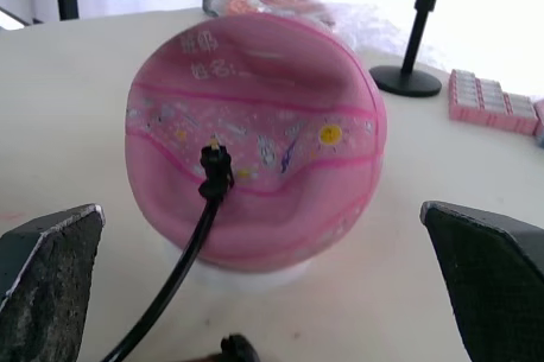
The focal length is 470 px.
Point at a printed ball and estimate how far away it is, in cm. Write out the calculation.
Location: (267, 86)
Edge pixels: (126, 143), (384, 143)
Size in the image = 384 − 126 = 258 px
True size ≈ 16.4 cm
Distance from the camera = focal length × true size / size in the image = 470 × 16.4 / 258 = 29.9 cm
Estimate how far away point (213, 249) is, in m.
0.267
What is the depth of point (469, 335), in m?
0.085
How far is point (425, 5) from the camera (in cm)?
58.3
